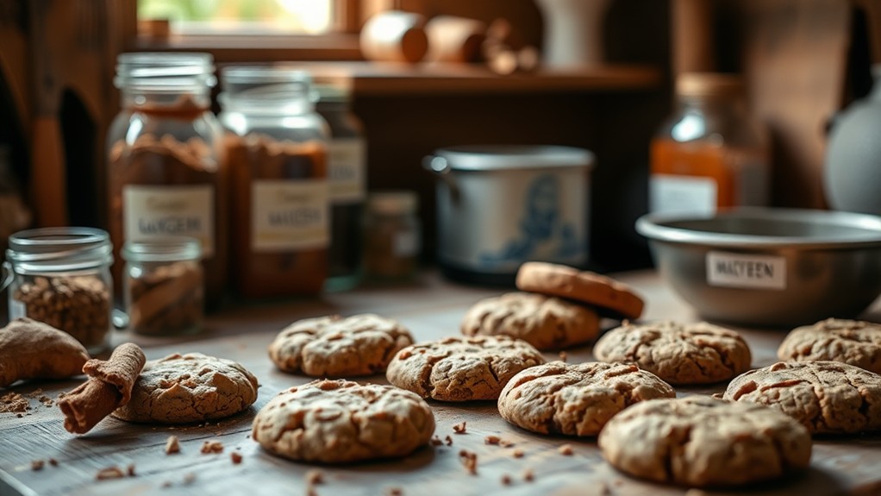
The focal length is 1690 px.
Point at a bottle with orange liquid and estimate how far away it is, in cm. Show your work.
Pixel: (709, 151)
Endpoints: (702, 212), (717, 73)
Span in the image = sqrt((717 - 702)**2 + (212 - 73)**2) = 140 px
Physical span ~ 10.6 cm
Depth = focal length * physical span / span in the image = 1690 * 10.6 / 140 = 128.0 cm
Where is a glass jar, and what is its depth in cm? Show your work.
Pixel: (167, 159)
Endpoints: (155, 54), (209, 303)
Span in the image = sqrt((209 - 155)**2 + (303 - 54)**2) = 255 px
Physical span ~ 16.5 cm
Depth = focal length * physical span / span in the image = 1690 * 16.5 / 255 = 109.4 cm
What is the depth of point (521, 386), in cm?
88.6
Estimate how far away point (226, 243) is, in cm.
113.6
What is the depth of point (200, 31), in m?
1.27
